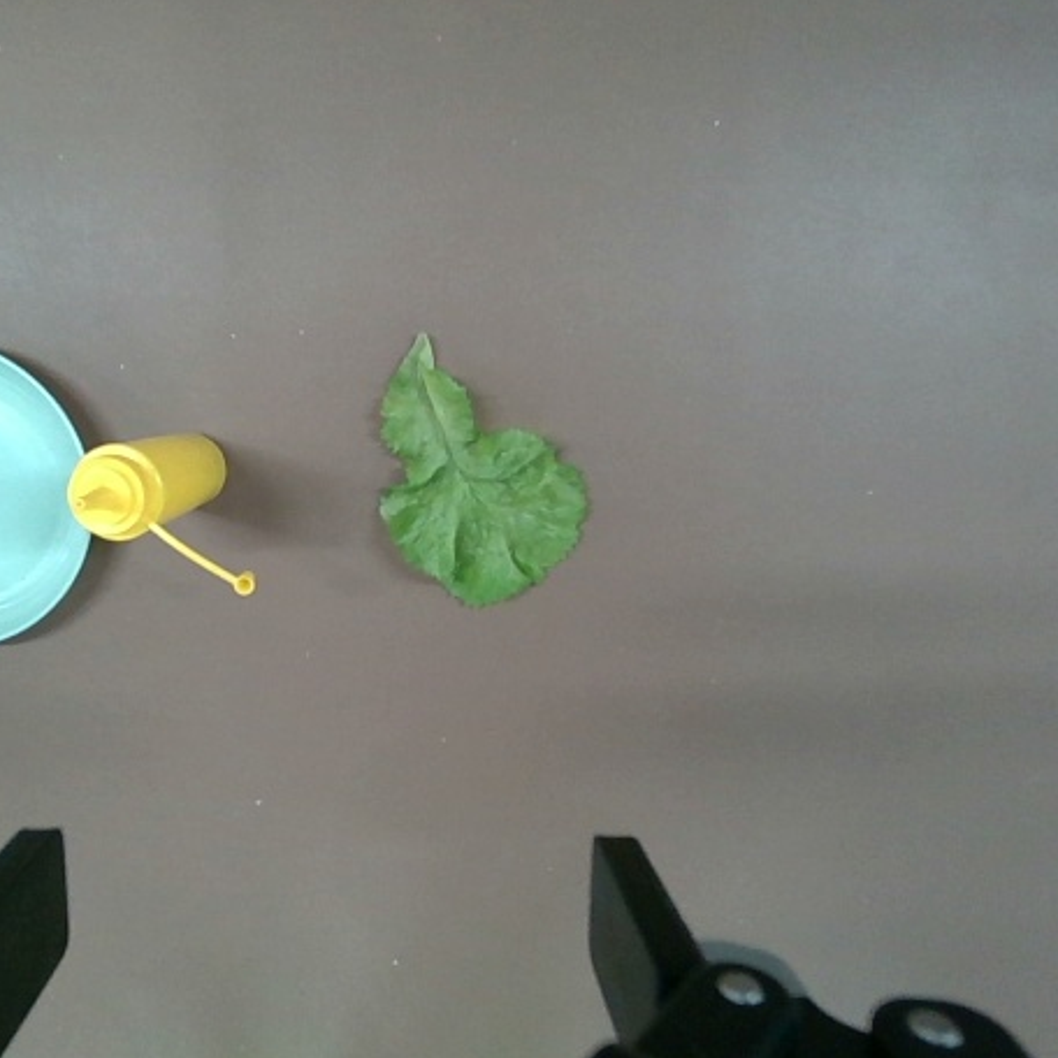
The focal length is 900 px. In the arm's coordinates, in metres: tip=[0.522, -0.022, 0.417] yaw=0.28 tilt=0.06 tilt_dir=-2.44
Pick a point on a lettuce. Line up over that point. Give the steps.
Lettuce: pixel (481, 483)
Going straight down, the gripper lands at: (407, 532)
Gap right in the picture ≈ 0.046 m
Gap up in the picture ≈ 0.031 m
Picture right, in the arm's axes = (cos(yaw), sin(yaw)) = (cos(0.28), sin(0.28)) = (0.961, 0.276)
Picture up, in the arm's axes = (-sin(yaw), cos(yaw)) = (-0.276, 0.961)
Move = gap right · picture right + gap up · picture up = 0.046 · (0.961, 0.276) + 0.031 · (-0.276, 0.961) = (0.036, 0.042) m
New position = tip + move = (0.522, -0.022) + (0.036, 0.042) = (0.558, 0.020) m
Distance to move = √(0.036² + 0.042²) = 0.055 m
Lined up before moving (within 0.02 m)? 0.055 ≥ 0.02, so no
